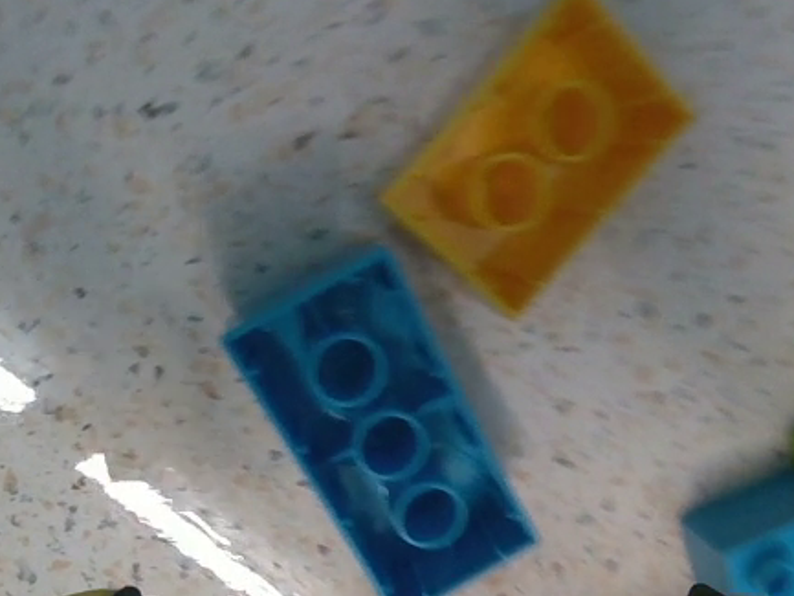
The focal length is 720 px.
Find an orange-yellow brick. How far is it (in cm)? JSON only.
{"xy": [536, 145], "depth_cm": 12.2}
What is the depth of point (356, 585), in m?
0.157
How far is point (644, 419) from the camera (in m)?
0.161
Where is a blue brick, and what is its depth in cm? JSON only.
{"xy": [380, 428], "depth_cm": 13.0}
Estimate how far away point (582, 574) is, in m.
0.168
